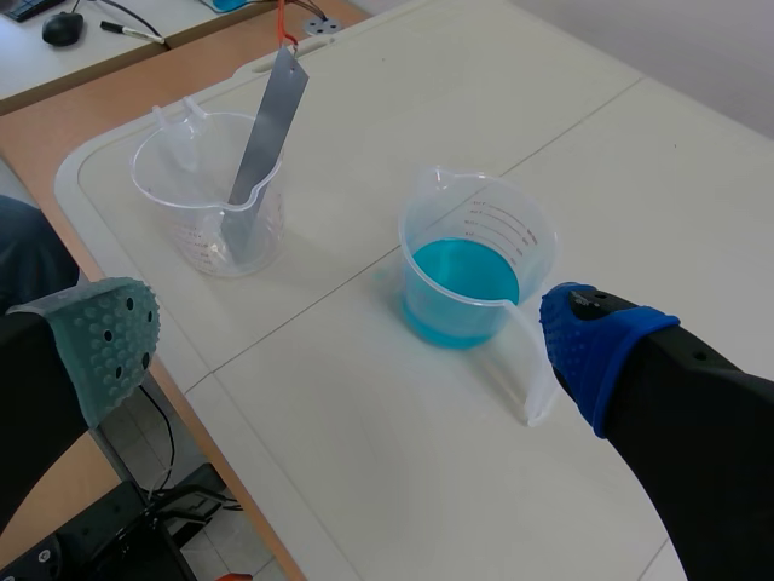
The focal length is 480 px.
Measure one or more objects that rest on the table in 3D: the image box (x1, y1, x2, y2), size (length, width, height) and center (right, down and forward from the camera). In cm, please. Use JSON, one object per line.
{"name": "clear plastic measuring cup", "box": [399, 168, 556, 349], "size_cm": [9.1, 8.5, 8.5], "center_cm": [5.1, -1.1, 30.7]}

